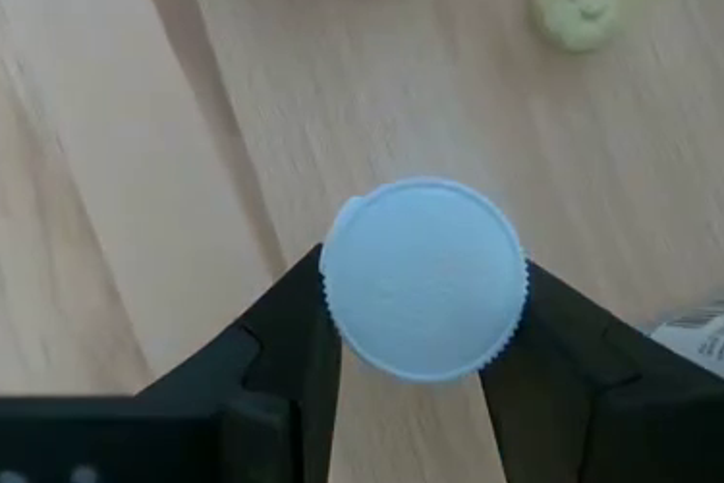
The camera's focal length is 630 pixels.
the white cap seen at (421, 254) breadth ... 27 mm.
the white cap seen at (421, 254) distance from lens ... 86 mm.
